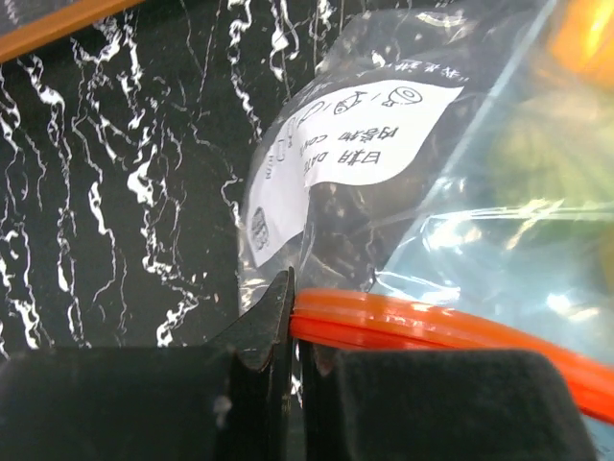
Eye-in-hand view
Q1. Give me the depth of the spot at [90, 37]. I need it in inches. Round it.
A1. 15

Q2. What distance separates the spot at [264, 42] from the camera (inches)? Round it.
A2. 13

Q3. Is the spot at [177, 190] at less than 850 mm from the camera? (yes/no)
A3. Yes

